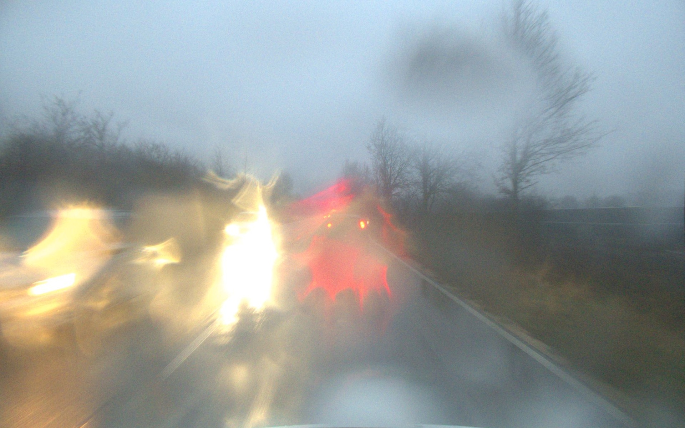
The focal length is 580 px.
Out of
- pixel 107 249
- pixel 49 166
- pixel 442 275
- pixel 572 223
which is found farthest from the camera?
pixel 49 166

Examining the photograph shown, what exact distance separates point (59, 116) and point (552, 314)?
2717cm

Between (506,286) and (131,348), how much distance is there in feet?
25.8

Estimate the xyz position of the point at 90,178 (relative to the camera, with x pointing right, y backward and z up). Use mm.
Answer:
(-10363, -23171, 1210)

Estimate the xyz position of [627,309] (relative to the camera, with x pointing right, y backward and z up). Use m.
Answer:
(5.08, -10.47, -1.71)

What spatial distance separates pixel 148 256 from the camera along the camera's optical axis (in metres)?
8.83

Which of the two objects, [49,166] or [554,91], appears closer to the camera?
[554,91]

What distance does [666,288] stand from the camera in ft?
33.9

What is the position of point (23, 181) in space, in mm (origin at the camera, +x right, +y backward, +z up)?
(-10713, -19022, 903)

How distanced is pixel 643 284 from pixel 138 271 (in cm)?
903

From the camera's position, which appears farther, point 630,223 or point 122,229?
point 630,223

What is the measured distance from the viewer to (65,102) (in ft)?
98.2

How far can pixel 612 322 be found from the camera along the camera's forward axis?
834 cm

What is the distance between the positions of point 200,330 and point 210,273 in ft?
22.1

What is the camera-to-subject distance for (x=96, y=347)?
291 inches

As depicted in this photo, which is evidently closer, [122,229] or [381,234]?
[122,229]

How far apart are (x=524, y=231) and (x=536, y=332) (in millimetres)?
11567

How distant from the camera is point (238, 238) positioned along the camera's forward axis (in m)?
27.5

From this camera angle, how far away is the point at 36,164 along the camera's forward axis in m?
20.9

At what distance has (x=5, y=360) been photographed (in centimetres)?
695

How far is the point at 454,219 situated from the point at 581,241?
62.4 feet

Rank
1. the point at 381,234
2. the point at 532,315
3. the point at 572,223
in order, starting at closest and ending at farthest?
the point at 532,315 → the point at 572,223 → the point at 381,234

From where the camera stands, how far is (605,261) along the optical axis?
13015 mm
